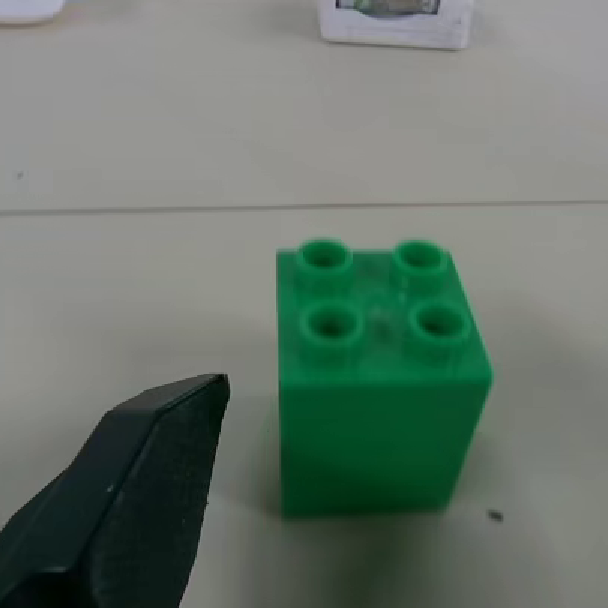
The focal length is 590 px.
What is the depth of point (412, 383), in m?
0.09
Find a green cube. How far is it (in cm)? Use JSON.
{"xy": [383, 364], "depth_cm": 9.0}
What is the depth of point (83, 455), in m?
0.07
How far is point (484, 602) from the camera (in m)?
0.10
